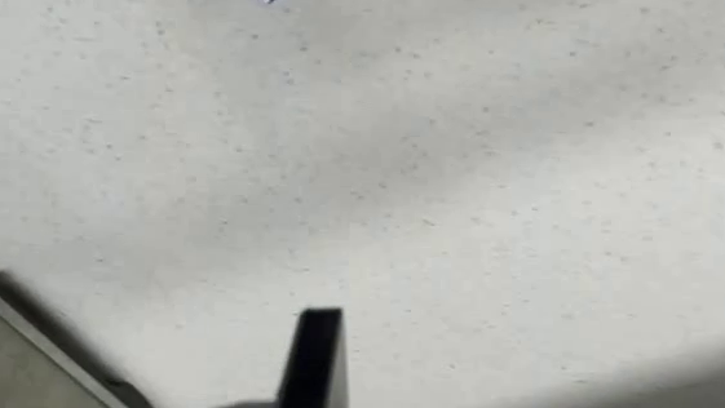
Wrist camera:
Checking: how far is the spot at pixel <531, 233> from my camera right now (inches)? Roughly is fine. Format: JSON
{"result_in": 19}
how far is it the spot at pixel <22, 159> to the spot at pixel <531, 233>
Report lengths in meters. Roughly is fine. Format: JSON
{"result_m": 0.26}
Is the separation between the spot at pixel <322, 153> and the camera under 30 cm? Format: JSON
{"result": false}
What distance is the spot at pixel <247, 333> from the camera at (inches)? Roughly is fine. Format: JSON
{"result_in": 22}
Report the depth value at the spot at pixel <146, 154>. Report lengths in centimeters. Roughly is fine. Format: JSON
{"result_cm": 47}
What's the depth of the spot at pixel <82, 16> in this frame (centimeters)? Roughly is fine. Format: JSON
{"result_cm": 42}
